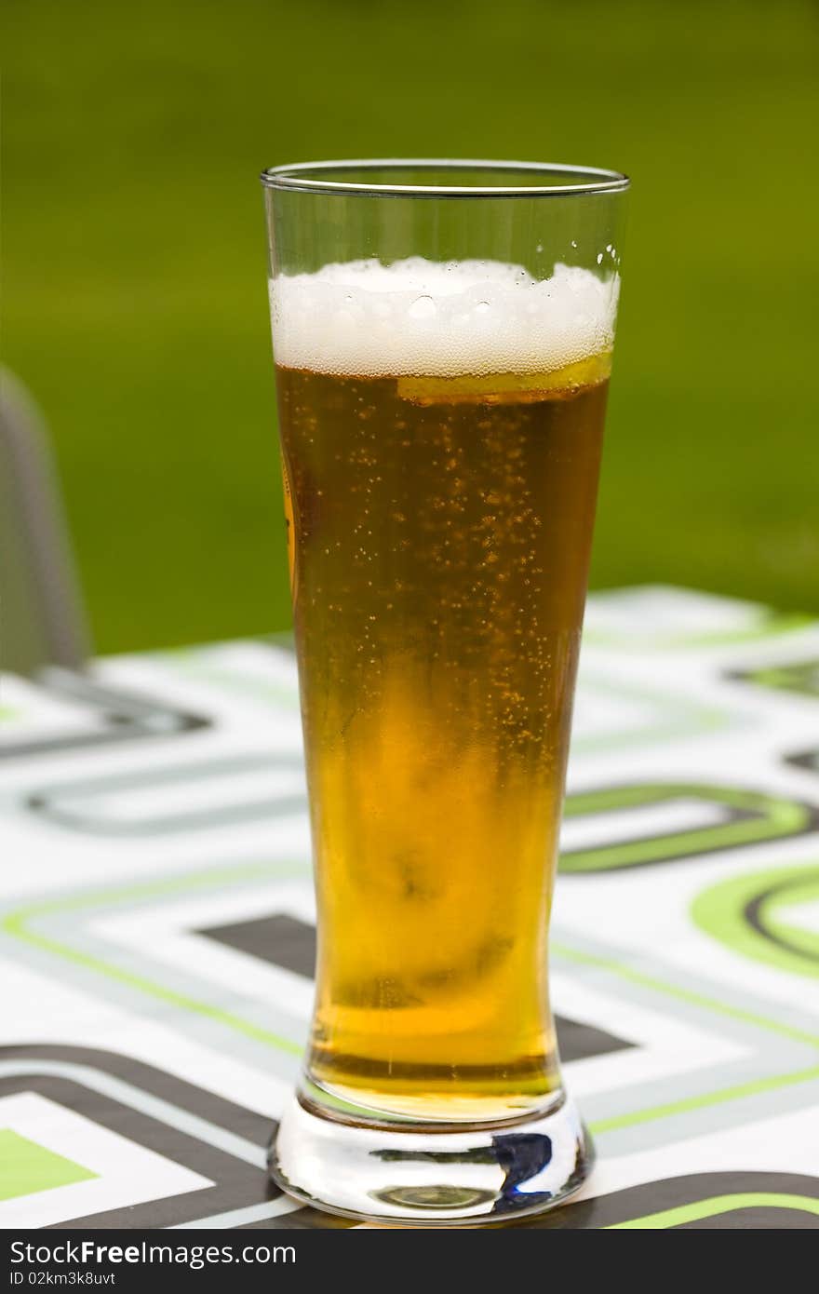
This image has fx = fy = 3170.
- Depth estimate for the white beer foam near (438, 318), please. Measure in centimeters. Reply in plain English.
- In camera coordinates, the white beer foam near (438, 318) has a depth of 65.4 centimeters.
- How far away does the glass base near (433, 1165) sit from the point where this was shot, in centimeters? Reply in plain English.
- In this image, the depth of the glass base near (433, 1165) is roughly 67.6 centimeters.
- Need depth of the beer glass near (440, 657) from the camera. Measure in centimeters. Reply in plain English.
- Seen from the camera, the beer glass near (440, 657) lies at a depth of 66.6 centimeters.
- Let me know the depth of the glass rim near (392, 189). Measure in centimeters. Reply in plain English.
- The z-distance from the camera to the glass rim near (392, 189) is 64.7 centimeters.
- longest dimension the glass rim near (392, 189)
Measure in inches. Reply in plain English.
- The maximum extent of the glass rim near (392, 189) is roughly 3.0 inches.
